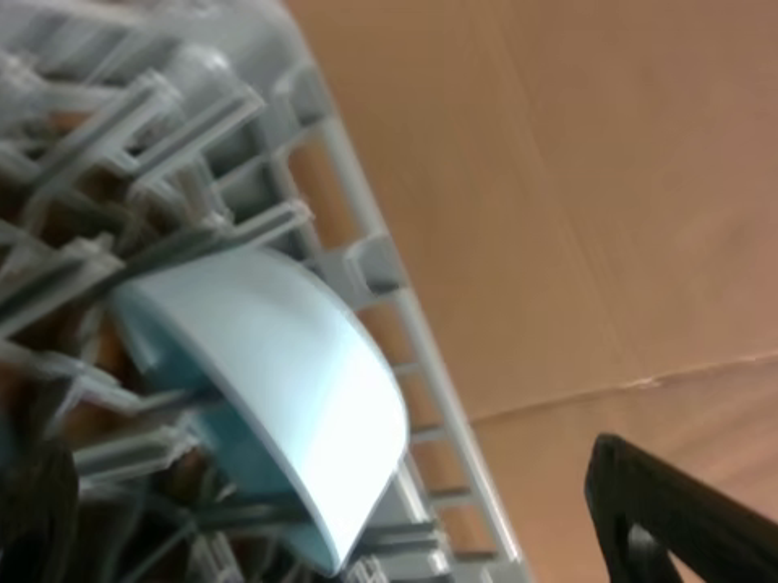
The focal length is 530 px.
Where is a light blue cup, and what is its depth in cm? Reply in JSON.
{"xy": [237, 324], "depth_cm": 15.8}
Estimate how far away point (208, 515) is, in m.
0.224
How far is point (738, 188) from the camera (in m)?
0.315
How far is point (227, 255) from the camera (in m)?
0.183
